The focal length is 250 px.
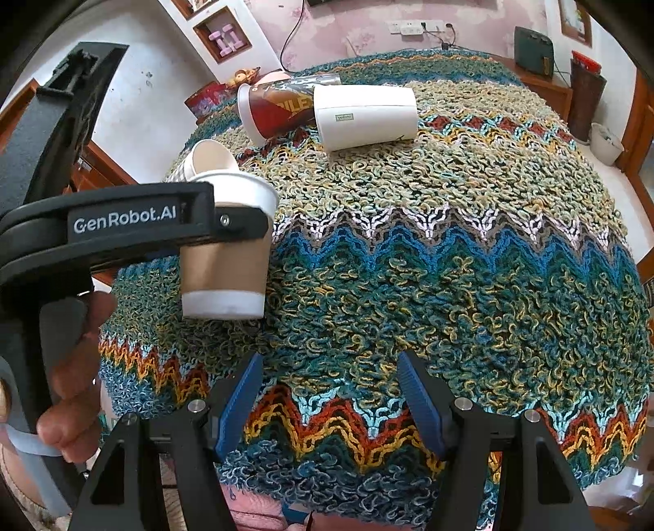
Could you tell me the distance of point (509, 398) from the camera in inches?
4.10

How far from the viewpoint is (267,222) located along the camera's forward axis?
5.36 inches

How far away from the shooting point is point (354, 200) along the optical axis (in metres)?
0.192

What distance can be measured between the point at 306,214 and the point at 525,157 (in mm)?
207

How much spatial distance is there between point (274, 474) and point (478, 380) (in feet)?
0.441

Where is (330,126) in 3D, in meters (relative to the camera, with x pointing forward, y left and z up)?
(0.175, 0.001, 0.133)

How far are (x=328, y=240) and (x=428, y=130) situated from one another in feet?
0.511

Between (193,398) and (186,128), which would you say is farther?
(186,128)

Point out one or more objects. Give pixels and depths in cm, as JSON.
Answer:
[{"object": "woolly zigzag-patterned cloth", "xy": [450, 253], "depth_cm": 14.9}, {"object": "cup", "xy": [227, 253], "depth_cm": 12.8}]

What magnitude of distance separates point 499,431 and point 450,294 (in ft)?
0.301

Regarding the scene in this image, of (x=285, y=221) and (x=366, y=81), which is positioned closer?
(x=285, y=221)

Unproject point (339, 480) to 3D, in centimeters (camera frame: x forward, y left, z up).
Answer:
(11.4, -0.5, -11.0)

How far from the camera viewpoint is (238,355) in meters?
0.170

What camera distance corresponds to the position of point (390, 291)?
0.152m

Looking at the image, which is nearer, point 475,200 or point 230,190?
point 230,190

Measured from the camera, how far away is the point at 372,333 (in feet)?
0.475

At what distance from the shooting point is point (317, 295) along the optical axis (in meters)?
0.167

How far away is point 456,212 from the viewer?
0.158m
